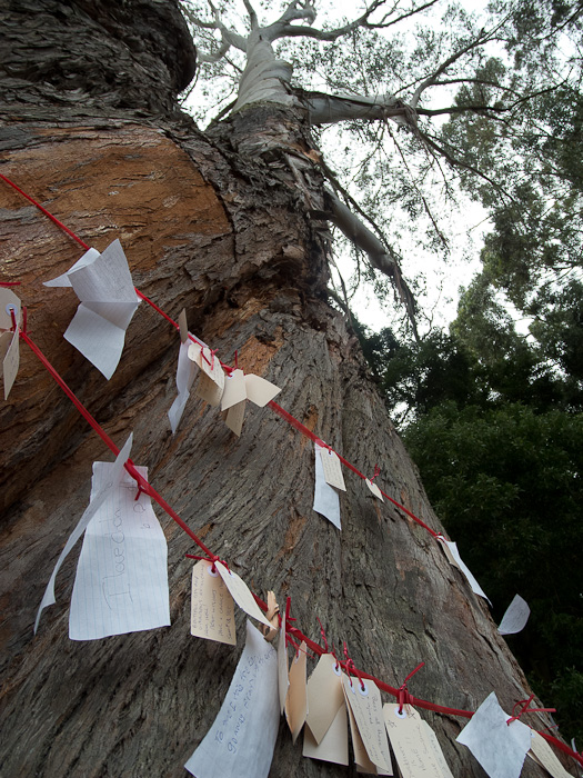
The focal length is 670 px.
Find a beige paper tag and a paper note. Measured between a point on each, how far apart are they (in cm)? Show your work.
Beige paper tag: pixel (282, 665), depth ≈ 63.0 cm
Paper note: pixel (86, 519), depth ≈ 59.5 cm
Gap across the image ≈ 22.7 cm
Depth gap = 63.0 - 59.5 = 3.5 cm
Straight-line distance = √(gap across the image² + depth gap²) = √(22.7² + 3.5²) = 23.0 cm
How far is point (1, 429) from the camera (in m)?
0.767
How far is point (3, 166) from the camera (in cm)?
85.8
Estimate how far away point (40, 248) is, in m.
0.827
